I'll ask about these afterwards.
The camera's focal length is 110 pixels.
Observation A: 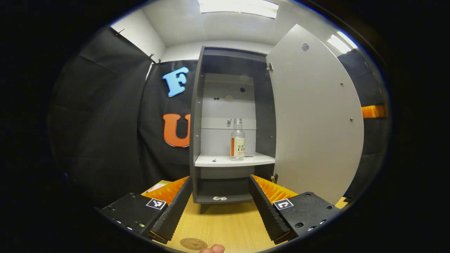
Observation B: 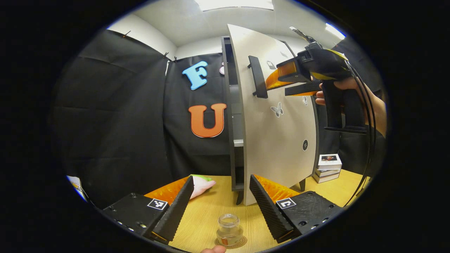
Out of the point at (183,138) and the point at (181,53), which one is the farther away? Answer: The point at (181,53).
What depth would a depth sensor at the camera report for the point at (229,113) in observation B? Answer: 415 mm.
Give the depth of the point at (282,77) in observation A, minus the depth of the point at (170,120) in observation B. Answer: -539 mm.
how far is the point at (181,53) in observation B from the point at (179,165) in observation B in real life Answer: 2062 mm.
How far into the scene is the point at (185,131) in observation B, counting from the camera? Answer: 911 mm.
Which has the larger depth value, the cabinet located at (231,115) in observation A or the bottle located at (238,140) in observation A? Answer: The cabinet.
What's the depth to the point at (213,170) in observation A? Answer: 654 mm.
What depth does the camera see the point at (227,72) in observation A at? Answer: 692 mm.
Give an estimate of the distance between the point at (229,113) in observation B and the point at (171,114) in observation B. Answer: 710 mm.
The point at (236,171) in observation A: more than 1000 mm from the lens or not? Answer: No.
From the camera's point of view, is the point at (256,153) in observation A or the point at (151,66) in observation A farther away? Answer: The point at (151,66) in observation A.
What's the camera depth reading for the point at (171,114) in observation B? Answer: 927 mm.
